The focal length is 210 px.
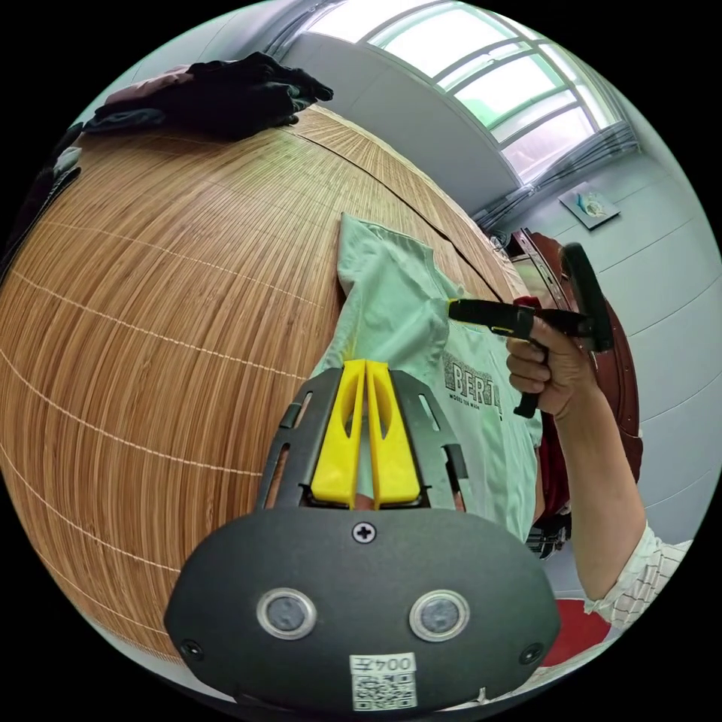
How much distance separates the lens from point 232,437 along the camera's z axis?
0.133m

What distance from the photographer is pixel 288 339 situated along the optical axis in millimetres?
181

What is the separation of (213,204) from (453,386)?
1.313 ft

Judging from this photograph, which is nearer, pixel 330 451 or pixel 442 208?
pixel 330 451

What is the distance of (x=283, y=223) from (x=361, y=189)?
0.857ft

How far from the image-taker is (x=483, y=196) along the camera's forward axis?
163.1 centimetres

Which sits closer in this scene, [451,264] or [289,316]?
[289,316]

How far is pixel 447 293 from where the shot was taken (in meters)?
0.390

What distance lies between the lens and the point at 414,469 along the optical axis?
0.068 meters

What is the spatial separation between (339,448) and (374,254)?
0.916ft

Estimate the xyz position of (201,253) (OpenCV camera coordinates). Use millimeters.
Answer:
(-154, -109, 149)

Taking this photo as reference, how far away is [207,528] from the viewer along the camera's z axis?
9.7 centimetres

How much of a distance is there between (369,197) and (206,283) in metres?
0.379

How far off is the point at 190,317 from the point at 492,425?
452 millimetres

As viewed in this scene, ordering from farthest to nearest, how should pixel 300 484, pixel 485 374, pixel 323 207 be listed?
pixel 485 374
pixel 323 207
pixel 300 484

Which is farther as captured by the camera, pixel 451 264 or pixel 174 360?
pixel 451 264

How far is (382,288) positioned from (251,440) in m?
0.228

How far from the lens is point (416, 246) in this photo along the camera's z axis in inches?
14.00

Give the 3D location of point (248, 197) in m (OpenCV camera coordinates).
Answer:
(-0.146, -0.217, 0.194)

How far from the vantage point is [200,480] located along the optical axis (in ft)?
0.357

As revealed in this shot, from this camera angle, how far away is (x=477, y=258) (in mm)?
772

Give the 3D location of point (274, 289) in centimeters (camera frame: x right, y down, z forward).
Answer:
(-8.5, -7.5, 18.6)

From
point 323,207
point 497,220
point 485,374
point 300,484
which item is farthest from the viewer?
point 497,220
